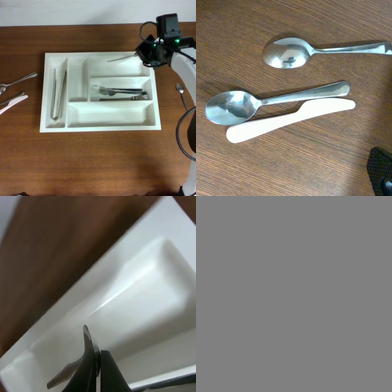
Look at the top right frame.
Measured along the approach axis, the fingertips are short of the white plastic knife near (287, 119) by 0.15 m.
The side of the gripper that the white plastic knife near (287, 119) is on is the right.
